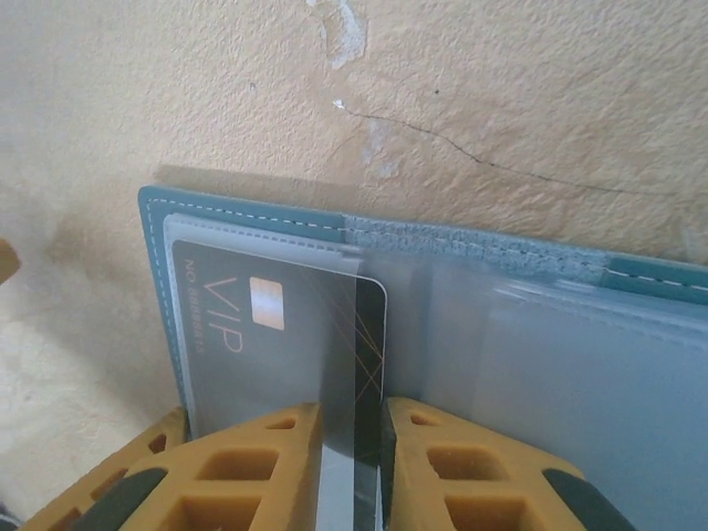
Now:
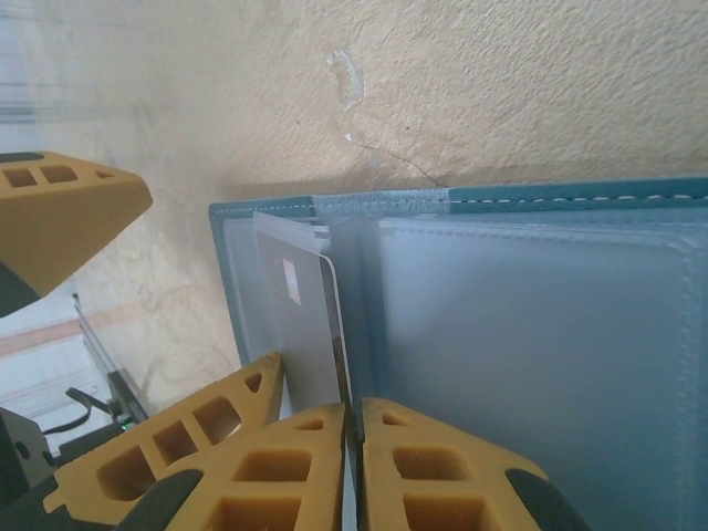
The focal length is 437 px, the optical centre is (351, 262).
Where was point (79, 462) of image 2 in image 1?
out of view
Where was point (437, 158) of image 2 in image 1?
[480, 129]
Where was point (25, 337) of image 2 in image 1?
out of view
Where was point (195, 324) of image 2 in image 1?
[64, 357]
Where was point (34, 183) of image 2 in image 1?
out of view
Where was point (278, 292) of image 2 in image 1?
[231, 308]
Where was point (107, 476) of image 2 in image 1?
moved
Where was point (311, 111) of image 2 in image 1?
[276, 69]
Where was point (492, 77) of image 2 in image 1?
[571, 29]
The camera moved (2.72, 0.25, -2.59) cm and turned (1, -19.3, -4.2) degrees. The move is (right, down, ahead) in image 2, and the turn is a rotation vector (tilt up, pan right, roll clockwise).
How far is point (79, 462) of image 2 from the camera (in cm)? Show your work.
Same point in image 1: out of view, so can't triangulate
Estimated depth ≈ 9.5 cm
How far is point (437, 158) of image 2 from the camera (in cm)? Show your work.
Same point in image 1: (480, 129)
Lens distortion: small
With the camera's turn undone = (480, 129) rotated by (-1, 19.3, 4.2) degrees = (676, 131)
Parallax in x = 676 - 437 = 239 px
Pixels from centre = 676 - 351 = 325 px
Depth = (focal length · move right - pixels from centre · move ahead) / parallax = (437 · 2.72 - 325 · (-2.59)) / 239 = (1188.64 - (-841.75)) / 239 = 2030.39 / 239 = 8.5 cm
